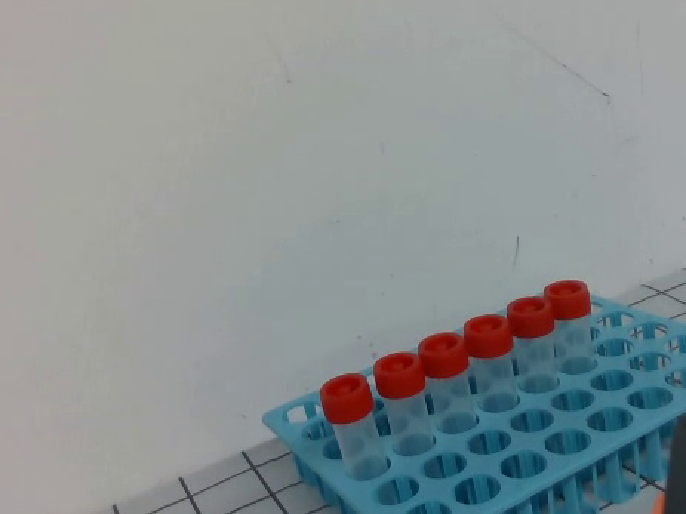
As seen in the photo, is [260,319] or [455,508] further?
[260,319]

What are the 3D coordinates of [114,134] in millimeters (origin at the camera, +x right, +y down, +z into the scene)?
(-149, -81, 604)

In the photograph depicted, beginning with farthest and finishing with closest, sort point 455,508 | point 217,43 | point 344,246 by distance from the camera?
point 344,246 > point 217,43 > point 455,508

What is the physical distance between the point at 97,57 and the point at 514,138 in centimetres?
32.8

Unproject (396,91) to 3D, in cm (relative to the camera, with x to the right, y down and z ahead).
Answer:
(4.0, -12.5, 67.4)

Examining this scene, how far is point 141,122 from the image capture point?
60.8 centimetres

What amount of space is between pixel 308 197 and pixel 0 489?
291mm

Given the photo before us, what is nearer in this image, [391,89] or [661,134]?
[391,89]

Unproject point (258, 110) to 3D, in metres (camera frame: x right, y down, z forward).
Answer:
(-0.059, -0.103, 0.637)

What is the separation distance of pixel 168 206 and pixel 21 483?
21.5cm

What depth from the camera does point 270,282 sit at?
26.48 inches

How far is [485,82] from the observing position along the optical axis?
0.702 metres

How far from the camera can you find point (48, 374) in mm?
626

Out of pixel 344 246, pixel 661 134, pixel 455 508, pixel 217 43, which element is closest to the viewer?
pixel 455 508

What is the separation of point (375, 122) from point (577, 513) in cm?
31.5

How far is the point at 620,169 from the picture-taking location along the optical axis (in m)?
0.776

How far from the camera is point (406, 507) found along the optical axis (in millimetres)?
496

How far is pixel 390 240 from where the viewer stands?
0.703m

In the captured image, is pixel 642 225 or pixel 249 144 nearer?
pixel 249 144

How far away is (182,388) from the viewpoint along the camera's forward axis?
666mm

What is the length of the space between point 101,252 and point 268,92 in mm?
158

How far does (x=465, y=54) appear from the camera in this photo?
0.690m

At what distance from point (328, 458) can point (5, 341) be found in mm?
226
